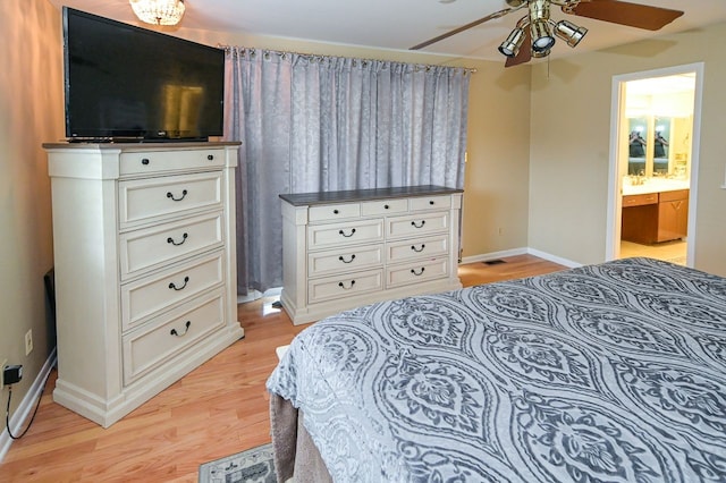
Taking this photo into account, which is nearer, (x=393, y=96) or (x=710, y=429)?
(x=710, y=429)

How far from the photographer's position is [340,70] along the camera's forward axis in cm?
408

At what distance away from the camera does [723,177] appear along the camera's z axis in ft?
12.1

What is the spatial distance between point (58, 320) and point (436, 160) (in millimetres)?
3434

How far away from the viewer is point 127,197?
2299 mm

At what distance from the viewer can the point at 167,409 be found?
7.88 ft

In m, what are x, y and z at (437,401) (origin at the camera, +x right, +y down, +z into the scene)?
(0.18, 0.38, 1.13)

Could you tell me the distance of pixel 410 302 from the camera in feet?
5.97

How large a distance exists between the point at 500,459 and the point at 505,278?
3959 mm

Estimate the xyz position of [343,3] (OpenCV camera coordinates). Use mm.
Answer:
(-127, -1526, 3025)

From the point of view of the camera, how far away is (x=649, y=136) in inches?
255

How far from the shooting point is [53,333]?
286cm

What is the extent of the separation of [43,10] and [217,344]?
2211 mm

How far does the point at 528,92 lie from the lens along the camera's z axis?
534 cm

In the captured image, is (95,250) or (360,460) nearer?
(360,460)

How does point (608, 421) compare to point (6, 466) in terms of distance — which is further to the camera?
point (6, 466)

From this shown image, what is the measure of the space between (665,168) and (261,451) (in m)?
6.80

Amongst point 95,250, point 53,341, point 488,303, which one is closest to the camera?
point 488,303

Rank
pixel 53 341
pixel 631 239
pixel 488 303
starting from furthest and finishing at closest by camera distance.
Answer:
pixel 631 239 > pixel 53 341 > pixel 488 303

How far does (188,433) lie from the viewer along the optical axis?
2.21m

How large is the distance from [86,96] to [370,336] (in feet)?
5.89

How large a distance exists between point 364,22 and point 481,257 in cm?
295

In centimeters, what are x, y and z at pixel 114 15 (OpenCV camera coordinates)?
(-174, -158, 329)
